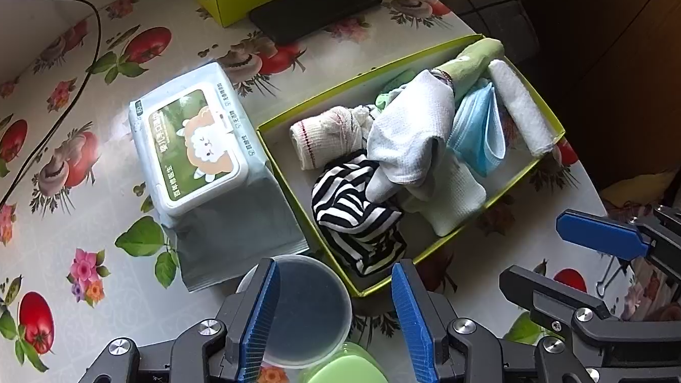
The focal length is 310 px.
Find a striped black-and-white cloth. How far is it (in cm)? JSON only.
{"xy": [359, 228], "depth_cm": 19.2}
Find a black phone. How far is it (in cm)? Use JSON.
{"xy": [314, 6], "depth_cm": 33.5}
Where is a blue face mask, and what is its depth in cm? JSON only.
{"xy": [477, 137], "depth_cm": 23.5}
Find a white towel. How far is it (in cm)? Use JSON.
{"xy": [511, 89], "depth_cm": 25.1}
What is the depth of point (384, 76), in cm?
28.2
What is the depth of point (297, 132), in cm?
23.3
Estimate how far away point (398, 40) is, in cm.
33.5
